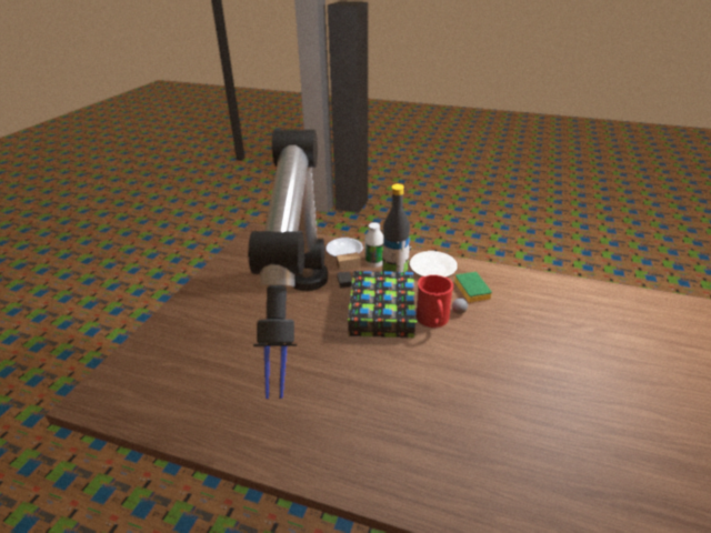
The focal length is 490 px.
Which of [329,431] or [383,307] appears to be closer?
[329,431]

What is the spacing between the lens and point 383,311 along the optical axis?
49.60 inches

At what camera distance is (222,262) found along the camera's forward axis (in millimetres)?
1563

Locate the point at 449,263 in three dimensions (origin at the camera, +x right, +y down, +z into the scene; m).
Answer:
(0.293, -0.009, 1.517)

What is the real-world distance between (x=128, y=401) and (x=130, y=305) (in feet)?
5.39

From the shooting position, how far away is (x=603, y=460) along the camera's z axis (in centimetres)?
95.7

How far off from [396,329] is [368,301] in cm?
11.0

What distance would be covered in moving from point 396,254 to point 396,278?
6.6cm

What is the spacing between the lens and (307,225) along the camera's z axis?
1.32 meters

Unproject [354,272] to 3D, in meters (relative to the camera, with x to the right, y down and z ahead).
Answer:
(-0.001, 0.017, 1.407)

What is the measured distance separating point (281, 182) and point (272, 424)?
52.7 cm

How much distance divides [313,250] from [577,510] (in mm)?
869

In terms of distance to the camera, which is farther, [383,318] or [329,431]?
[383,318]

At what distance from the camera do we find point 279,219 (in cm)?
103.1

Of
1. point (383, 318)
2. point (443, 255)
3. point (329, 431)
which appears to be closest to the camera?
point (329, 431)

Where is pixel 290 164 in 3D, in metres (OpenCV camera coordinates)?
(-0.150, -0.235, 1.132)

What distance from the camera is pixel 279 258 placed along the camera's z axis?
978 mm

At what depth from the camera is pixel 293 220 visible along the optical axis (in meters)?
1.05

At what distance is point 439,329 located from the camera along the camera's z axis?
1284 mm

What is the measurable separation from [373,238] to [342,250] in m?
0.17

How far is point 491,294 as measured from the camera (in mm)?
1375

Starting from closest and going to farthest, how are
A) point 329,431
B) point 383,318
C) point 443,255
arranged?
point 329,431 < point 383,318 < point 443,255
